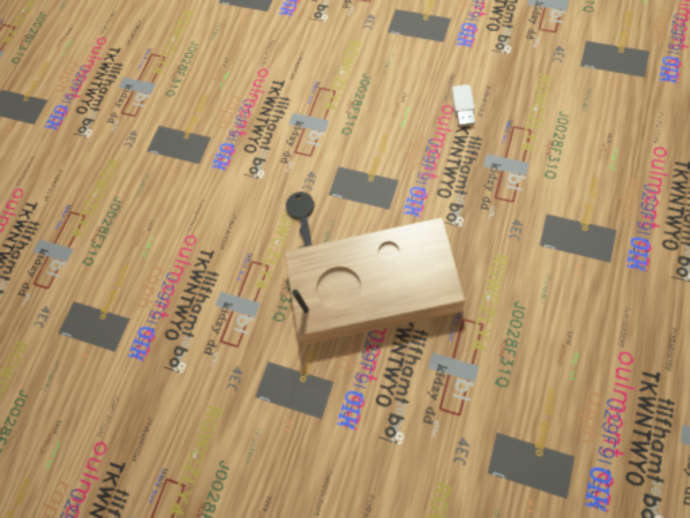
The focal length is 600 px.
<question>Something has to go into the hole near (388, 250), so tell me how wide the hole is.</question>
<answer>~15 millimetres</answer>
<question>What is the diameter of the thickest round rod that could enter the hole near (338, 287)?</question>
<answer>~32 millimetres</answer>
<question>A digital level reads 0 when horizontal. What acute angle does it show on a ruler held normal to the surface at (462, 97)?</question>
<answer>~90 degrees</answer>
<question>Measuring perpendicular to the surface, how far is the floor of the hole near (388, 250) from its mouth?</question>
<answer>~4 millimetres</answer>
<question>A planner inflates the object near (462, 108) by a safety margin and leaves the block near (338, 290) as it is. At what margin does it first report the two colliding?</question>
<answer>~92 millimetres</answer>
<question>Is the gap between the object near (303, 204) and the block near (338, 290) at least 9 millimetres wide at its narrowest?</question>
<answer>no</answer>
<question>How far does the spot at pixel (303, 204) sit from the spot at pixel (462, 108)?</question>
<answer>~148 millimetres</answer>
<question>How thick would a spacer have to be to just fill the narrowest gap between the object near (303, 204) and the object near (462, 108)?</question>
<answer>~131 millimetres</answer>
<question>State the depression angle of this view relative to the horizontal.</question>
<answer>~68 degrees</answer>
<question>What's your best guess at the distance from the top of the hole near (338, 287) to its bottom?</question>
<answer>~4 millimetres</answer>
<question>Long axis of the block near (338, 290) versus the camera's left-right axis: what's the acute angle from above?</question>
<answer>~10 degrees</answer>
